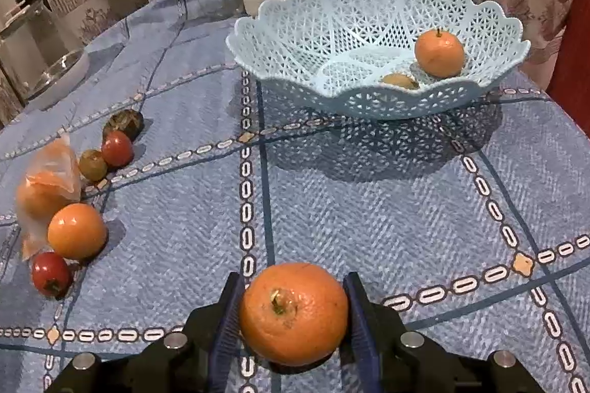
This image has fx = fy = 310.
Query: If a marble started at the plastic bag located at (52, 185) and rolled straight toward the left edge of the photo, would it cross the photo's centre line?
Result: no
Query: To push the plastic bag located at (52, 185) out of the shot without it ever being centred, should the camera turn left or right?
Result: right
